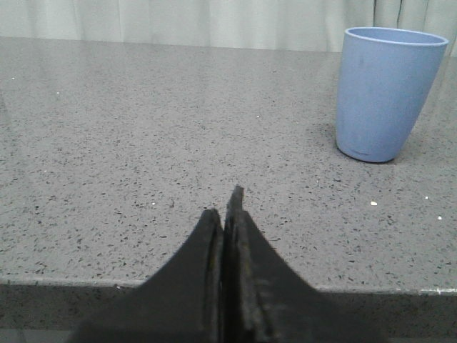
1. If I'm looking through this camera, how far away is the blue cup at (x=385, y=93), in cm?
27.6 centimeters.
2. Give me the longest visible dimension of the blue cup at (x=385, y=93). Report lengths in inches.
4.7 inches end to end.
